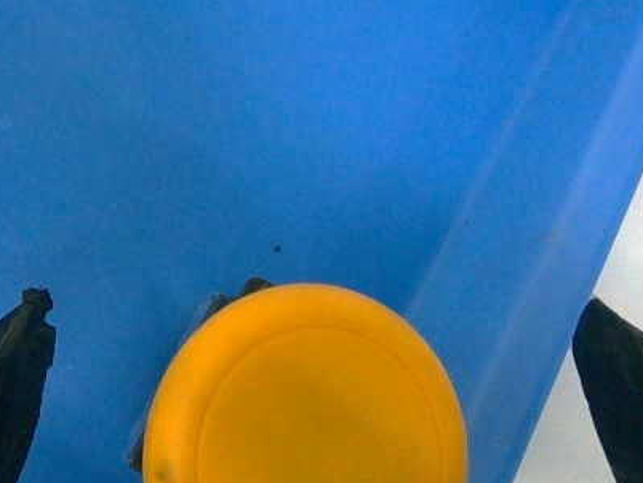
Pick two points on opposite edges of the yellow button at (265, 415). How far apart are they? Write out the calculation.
Real size ≈ 3.7 cm
Edges: (147, 415), (463, 415)
Apparent size = 463 - 147 = 316 px
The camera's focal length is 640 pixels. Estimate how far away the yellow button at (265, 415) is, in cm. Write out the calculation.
Distance from the camera = focal length · real size / apparent size = 640 · 3.7 / 316 = 7.5 cm
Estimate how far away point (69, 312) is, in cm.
13.9
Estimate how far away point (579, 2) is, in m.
0.183
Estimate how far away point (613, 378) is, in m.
0.091
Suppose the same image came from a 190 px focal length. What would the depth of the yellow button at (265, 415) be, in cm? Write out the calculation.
Distance from the camera = focal length · real size / apparent size = 190 · 3.7 / 316 = 2.2 cm
